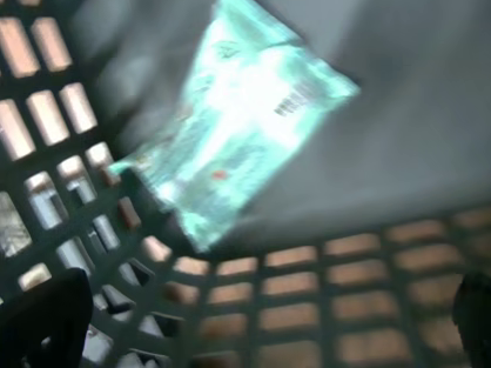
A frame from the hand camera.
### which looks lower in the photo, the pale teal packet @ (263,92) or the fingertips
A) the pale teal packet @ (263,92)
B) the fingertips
B

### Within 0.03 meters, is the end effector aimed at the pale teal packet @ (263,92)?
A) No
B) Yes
B

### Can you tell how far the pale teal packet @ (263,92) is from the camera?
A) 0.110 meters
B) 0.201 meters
B

